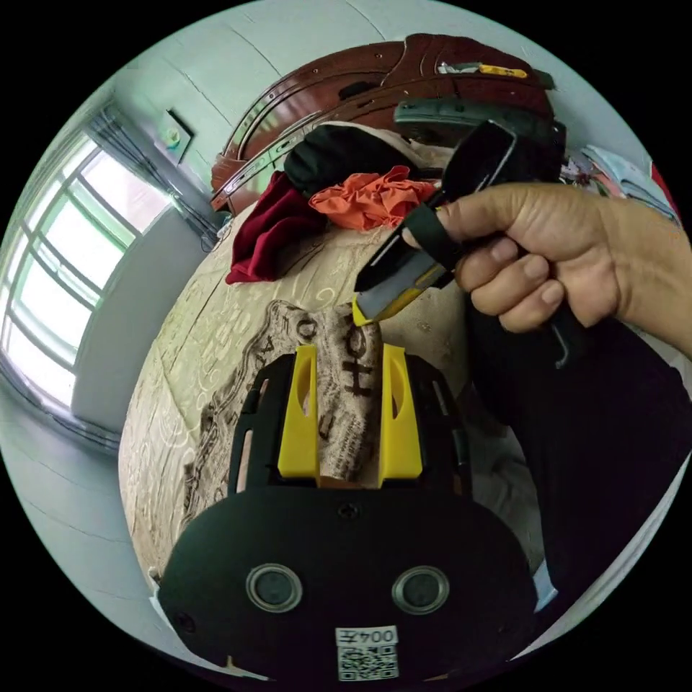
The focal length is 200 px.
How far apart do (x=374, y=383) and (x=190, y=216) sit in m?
2.656

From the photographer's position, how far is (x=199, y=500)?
288 mm

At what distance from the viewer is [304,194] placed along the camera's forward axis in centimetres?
44.9

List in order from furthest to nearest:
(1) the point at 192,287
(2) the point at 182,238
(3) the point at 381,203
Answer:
1. (2) the point at 182,238
2. (1) the point at 192,287
3. (3) the point at 381,203

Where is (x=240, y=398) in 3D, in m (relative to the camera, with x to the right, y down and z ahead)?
(-0.200, 0.082, 0.334)

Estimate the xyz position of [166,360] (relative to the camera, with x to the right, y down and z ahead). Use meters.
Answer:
(-0.883, 0.034, 0.745)

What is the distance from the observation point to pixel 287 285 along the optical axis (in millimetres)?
468

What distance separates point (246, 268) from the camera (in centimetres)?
55.9

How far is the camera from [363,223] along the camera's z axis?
16.47 inches

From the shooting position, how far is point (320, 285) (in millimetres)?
413

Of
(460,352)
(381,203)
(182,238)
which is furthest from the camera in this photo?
(182,238)

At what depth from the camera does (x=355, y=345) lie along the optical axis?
235 mm

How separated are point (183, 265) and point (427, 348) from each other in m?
2.579

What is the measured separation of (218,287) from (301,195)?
20.97 inches

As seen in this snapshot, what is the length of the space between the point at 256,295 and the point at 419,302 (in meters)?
0.448

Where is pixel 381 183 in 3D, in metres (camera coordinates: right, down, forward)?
(0.065, -0.352, 0.332)

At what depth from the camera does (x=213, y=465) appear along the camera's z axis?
30.1 cm

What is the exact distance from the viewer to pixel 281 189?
0.464 meters

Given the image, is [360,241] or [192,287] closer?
[360,241]

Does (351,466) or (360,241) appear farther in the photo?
(360,241)

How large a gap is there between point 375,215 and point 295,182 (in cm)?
27.0

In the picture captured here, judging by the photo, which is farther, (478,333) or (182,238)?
(182,238)

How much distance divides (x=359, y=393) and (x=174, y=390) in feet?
2.422
